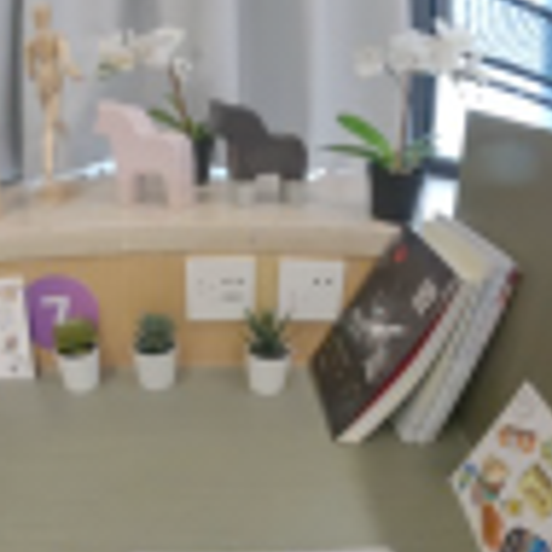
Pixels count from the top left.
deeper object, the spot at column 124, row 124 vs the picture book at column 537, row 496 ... the spot at column 124, row 124
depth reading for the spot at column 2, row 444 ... 521 mm
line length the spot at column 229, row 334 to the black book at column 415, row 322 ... 262 mm
